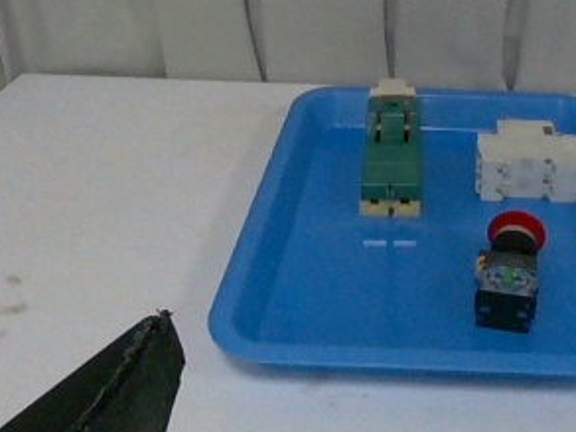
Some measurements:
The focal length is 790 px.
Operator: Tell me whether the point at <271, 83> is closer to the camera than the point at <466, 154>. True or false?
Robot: False
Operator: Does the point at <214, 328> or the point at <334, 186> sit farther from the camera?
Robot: The point at <334, 186>
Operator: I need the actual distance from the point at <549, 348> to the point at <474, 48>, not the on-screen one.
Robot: 0.331 m
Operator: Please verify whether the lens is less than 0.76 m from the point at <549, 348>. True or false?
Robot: True
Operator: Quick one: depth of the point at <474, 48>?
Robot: 0.686 m
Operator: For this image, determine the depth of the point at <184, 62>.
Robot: 0.765 m
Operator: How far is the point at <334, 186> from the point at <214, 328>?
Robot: 0.197 m
